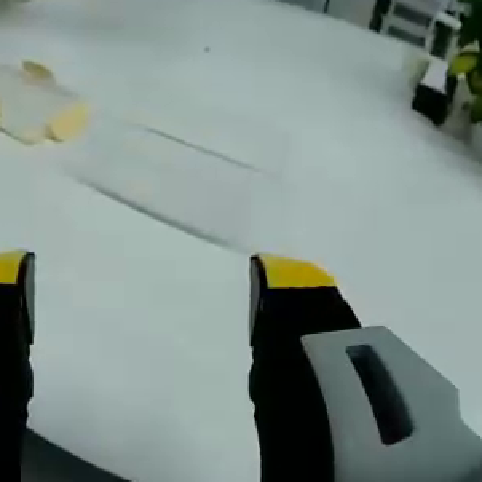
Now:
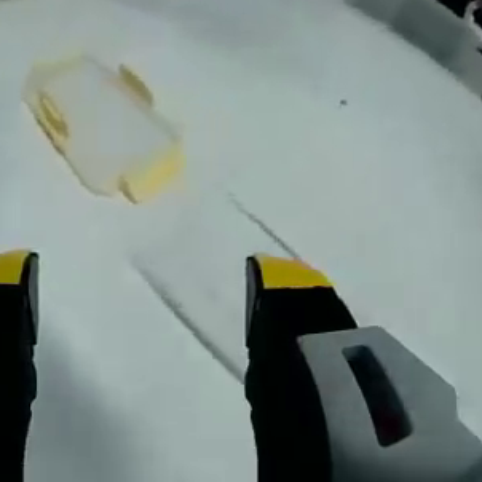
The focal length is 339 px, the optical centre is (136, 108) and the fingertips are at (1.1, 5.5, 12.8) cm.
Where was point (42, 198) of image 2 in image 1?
out of view
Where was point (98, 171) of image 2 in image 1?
[27, 130]
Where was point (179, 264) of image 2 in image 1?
[106, 168]
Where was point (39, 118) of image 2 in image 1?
out of view
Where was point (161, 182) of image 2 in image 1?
[77, 125]
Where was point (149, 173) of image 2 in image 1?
[66, 122]
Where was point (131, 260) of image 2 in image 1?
[68, 175]
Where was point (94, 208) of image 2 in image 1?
[30, 152]
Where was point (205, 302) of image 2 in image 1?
[135, 187]
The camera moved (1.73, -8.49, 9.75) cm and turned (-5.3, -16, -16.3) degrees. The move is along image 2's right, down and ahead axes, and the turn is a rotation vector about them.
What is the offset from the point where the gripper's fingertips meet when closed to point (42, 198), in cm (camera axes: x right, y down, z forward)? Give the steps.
In image 1: out of view, so can't triangulate
Depth by eye: about 26.2 cm
Right of the camera: about -7.7 cm
Down from the camera: about 7.4 cm
Offset = (right, down, depth) - fingertips = (-7.7, 7.4, 26.2) - (1.1, 5.5, 12.8) = (-8.8, 1.9, 13.4) cm
Between the fingers? no
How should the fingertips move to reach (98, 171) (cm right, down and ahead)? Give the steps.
In image 1: (27, 130)
Lens distortion: small
Corrected for the turn = (27, 130) rotated by (5.3, 16, 16.3) degrees = (127, 82)
Shift in y = 82 - 171 = -89 px
Pixels from centre = 82 - 108 = -26 px
Depth = (focal length * move down - pixels from centre * move ahead) / shift = (339 * (-8.49) - (-26) * 9.75) / (-89) = (-2878.11 - (-253.5)) / (-89) = -2624.61 / (-89) = 29.5 cm
Right of the camera = (x - centre x) * depth / focal length = (98 - 136) * 29.5 / 339 = -3.3 cm
Down from the camera = (y - centre y) * depth / focal length = (171 - 108) * 29.5 / 339 = 5.5 cm
Offset = (right, down, depth) - fingertips = (-3.3, 5.5, 29.5) - (1.1, 5.5, 12.8) = (-4.4, 0.0, 16.7) cm
Between the fingers? no
